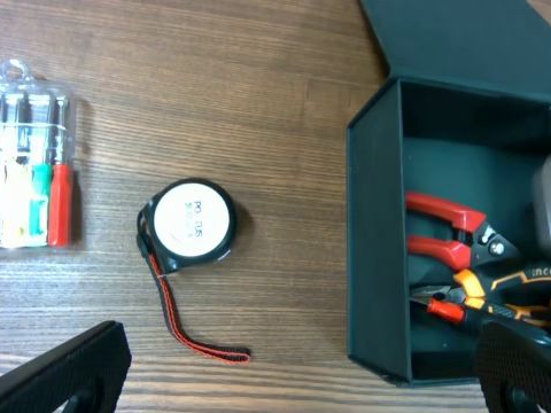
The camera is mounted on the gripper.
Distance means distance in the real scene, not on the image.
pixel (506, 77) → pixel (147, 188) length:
0.262 m
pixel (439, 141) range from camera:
0.310 m
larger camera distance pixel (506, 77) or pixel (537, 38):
Pixel (537, 38)
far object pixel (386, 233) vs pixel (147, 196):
Pixel (147, 196)
